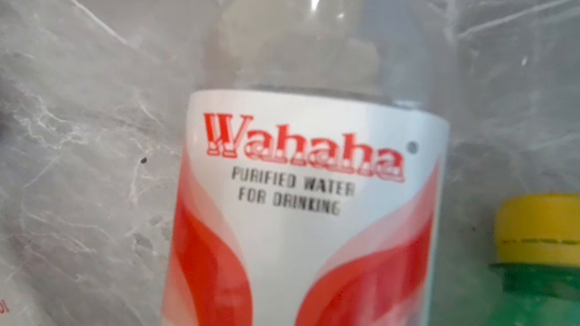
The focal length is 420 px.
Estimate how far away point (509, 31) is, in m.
0.132
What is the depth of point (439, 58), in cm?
13.6
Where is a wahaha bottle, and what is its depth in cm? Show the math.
Position in the image: (304, 219)
Edges: (181, 169), (438, 204)
Span in pixels = √((438 − 181)² + (204 − 169)²) = 259 px
Real span ≈ 5.2 cm
Distance = focal length × real span ÷ span in pixels = 420 × 5.2 ÷ 259 = 8.4 cm
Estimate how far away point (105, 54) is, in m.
0.160
